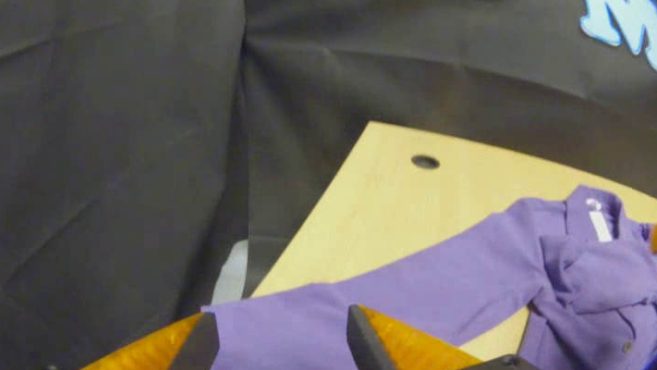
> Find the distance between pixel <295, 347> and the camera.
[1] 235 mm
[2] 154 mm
1
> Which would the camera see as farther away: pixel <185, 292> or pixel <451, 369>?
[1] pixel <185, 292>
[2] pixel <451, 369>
1
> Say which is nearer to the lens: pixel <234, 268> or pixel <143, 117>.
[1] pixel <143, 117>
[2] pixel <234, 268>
1
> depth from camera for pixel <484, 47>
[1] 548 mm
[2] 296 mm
1
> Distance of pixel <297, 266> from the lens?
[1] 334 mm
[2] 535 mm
1
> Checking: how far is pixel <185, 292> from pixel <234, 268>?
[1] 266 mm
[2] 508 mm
1
